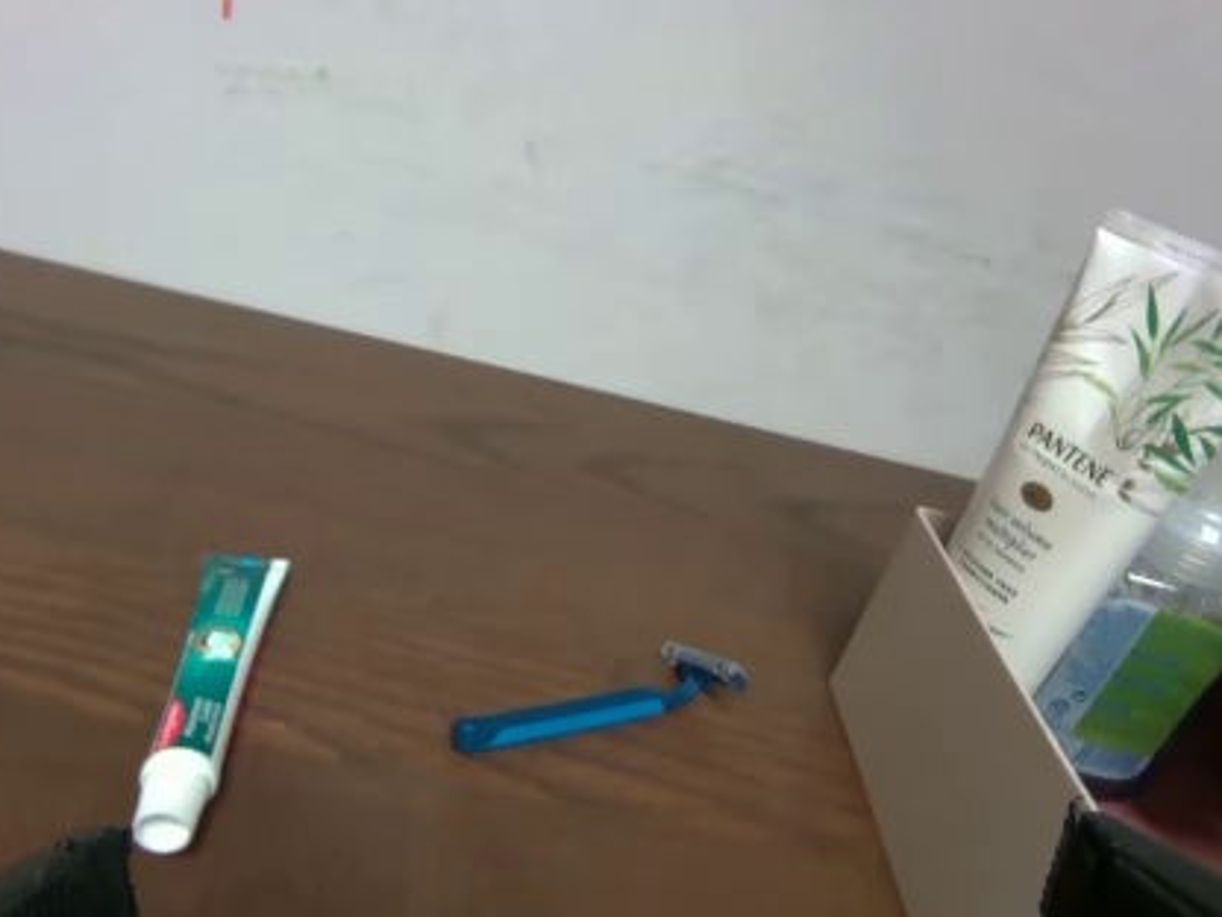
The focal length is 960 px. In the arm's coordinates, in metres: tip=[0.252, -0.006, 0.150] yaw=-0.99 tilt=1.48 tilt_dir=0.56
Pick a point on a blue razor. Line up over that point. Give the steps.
Blue razor: at (492, 733)
Spot straight below the gripper: below the picture
Error right in the picture ≈ 0.013 m
Error up in the picture ≈ 0.182 m
Picture right, in the arm's axes = (cos(yaw), sin(yaw)) = (cos(-0.99), sin(-0.99)) = (0.549, -0.836)
Picture up, in the arm's axes = (-sin(yaw), cos(yaw)) = (0.836, 0.549)
Move = error right × picture right + error up × picture up = 0.013 × (0.549, -0.836) + 0.182 × (0.836, 0.549) = (0.159, 0.089) m
Goal = tip + move = (0.252, -0.006) + (0.159, 0.089) = (0.411, 0.083) m
Length of the move = √(0.159² + 0.089²) = 0.182 m
Already lined up (within 0.02 m)? 0.182 ≥ 0.02, so no
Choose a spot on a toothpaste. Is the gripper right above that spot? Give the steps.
Toothpaste: at (245, 577)
Spot straight below the gripper: below the picture
Error right in the picture ≈ -0.086 m
Error up in the picture ≈ 0.230 m
Picture right, in the arm's axes = (cos(yaw), sin(yaw)) = (cos(-0.99), sin(-0.99)) = (0.549, -0.836)
Picture up, in the arm's axes = (-sin(yaw), cos(yaw)) = (0.836, 0.549)
Move = error right × picture right + error up × picture up = -0.086 × (0.549, -0.836) + 0.230 × (0.836, 0.549) = (0.145, 0.198) m
Goal = tip + move = (0.252, -0.006) + (0.145, 0.198) = (0.397, 0.192) m
Length of the move = √(0.145² + 0.198²) = 0.245 m
Lined up (within 0.02 m)? 0.245 ≥ 0.02, so no
